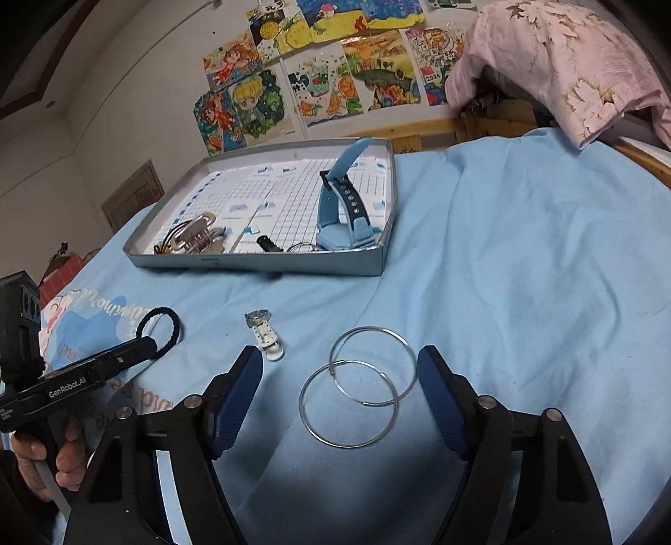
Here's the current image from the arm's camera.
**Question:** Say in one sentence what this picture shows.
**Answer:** A hand-held gripper reaches over small accessories and a shallow box on a blue cloth, with colorful artwork on the wall behind.

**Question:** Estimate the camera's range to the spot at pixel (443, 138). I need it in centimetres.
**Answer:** Roughly 89.0 cm from the viewpoint.

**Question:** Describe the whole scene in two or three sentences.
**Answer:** A black gripper is held over a light blue cloth on which two thin metal hoops, a small silver clip-like item and a black hair tie are lying. Behind them is a shallow grey box holding a blue watch-like band and a few small items. Colorful pictures hang on the pale wall, and a pink floral cloth item is at the upper right.

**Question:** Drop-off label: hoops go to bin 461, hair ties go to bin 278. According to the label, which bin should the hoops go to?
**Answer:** The hoops should go to bin 461.

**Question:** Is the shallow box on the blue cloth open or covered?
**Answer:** Open

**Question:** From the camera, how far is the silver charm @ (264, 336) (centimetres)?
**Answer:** 16.8 cm from the camera.

